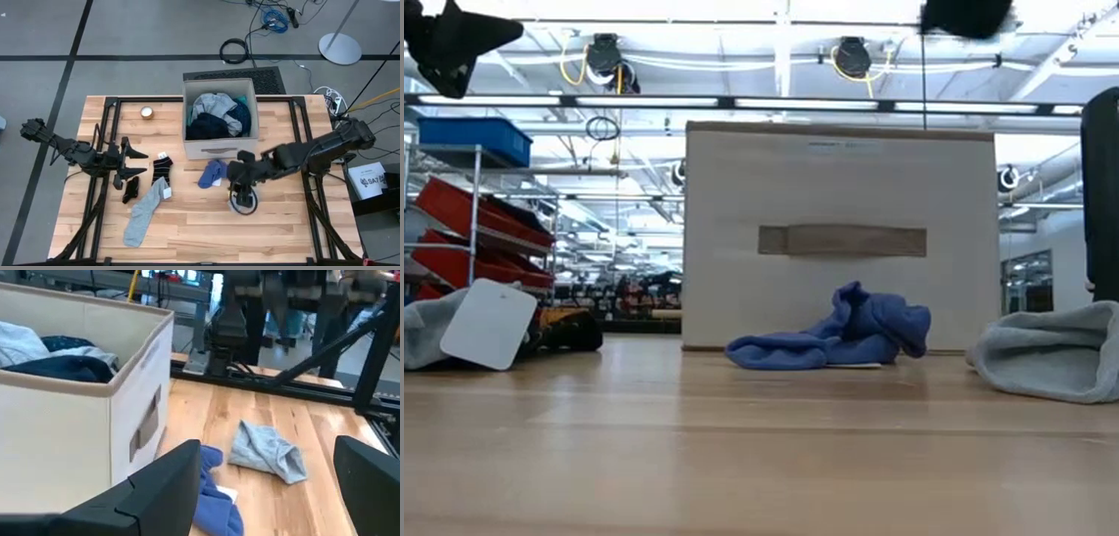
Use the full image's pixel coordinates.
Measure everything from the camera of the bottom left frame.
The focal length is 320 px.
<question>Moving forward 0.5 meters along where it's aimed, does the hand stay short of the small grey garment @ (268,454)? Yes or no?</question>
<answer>no</answer>
